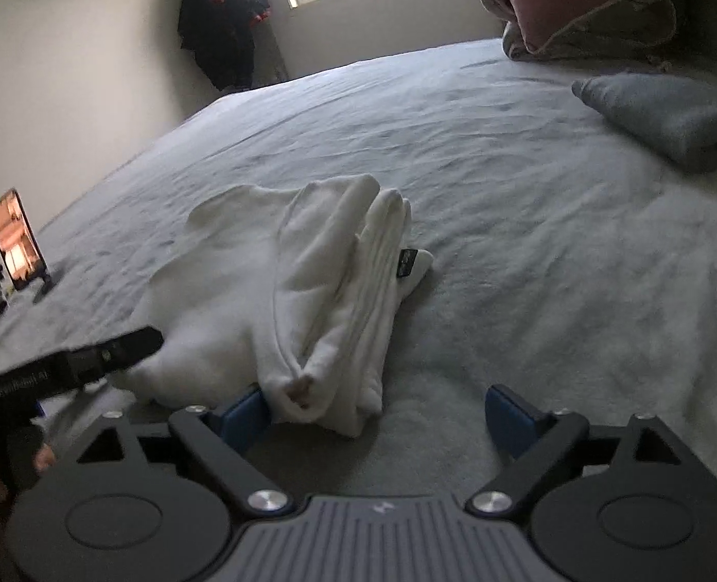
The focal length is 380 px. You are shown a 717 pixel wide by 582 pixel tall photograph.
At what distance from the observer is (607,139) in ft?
0.94

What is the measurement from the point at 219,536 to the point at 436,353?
0.431ft

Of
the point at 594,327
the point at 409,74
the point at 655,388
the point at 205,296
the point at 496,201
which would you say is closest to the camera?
the point at 655,388

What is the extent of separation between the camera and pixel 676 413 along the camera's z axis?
99 mm

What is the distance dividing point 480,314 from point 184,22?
285.0cm

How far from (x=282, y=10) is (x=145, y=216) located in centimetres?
252.9

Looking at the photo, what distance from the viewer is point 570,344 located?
0.14 meters

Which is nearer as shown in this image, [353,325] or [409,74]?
[353,325]

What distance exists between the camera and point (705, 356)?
109mm

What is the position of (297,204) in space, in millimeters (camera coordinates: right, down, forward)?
(-33, -47, 202)

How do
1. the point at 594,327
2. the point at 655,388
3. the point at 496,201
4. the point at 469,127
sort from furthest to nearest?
1. the point at 469,127
2. the point at 496,201
3. the point at 594,327
4. the point at 655,388

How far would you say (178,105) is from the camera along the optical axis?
2.13m

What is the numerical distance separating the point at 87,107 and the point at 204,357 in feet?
7.44

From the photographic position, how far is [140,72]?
1.81 metres

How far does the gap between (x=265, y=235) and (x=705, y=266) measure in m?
0.24

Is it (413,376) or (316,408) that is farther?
(413,376)

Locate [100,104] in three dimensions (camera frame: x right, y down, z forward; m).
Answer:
(-1.484, -1.060, 1.609)

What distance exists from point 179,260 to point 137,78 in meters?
2.42

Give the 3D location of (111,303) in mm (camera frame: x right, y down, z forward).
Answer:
(-245, 11, 322)

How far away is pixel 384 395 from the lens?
0.504ft

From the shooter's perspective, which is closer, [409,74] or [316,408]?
[316,408]

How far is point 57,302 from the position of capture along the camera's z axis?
0.40 metres

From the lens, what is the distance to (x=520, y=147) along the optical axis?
0.32m
